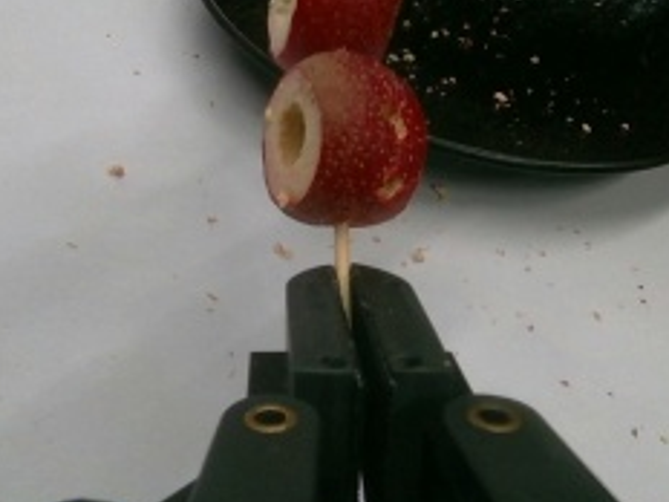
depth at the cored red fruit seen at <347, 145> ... 8.2 cm
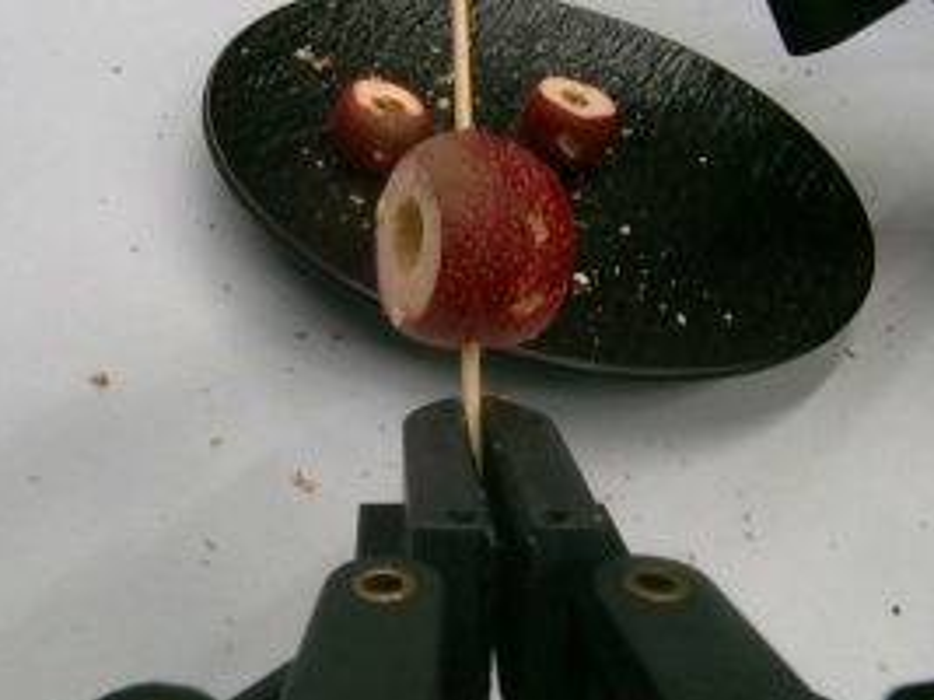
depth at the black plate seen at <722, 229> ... 23.9 cm
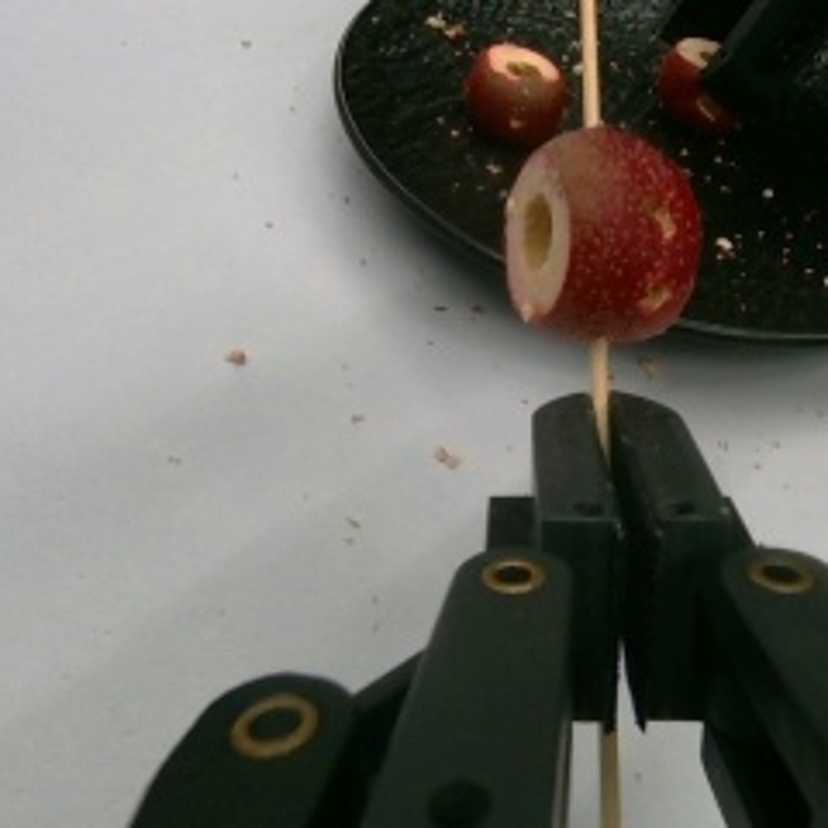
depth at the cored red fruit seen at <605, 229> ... 8.1 cm
